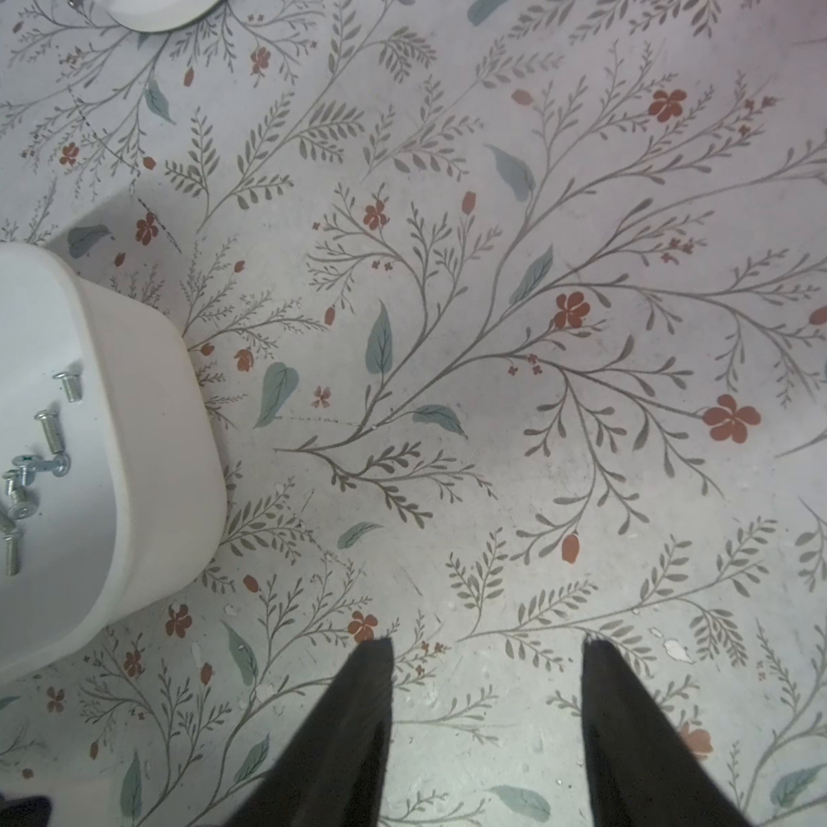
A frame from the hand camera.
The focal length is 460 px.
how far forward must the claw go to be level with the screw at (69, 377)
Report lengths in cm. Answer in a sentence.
The along-axis distance from the fingertips to the screw at (69, 377) works out to 17.3 cm.
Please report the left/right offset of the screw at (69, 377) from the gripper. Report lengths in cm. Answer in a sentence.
The arm's lateral step to align the jaws with the screw at (69, 377) is 23.4 cm to the left.
